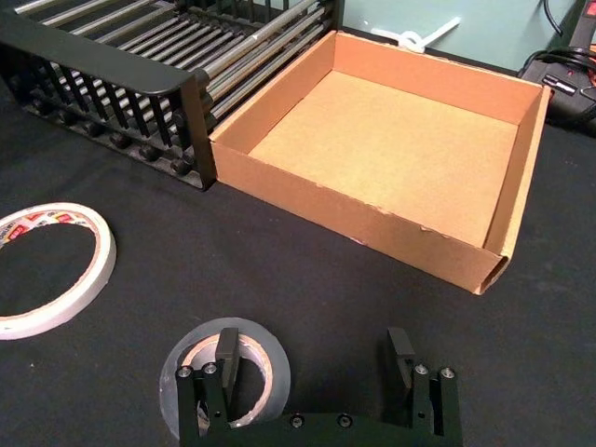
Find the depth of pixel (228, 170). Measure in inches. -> Its depth is about 10.3 inches.
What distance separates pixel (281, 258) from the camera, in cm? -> About 23.5 centimeters from the camera.
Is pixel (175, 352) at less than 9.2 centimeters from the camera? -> No
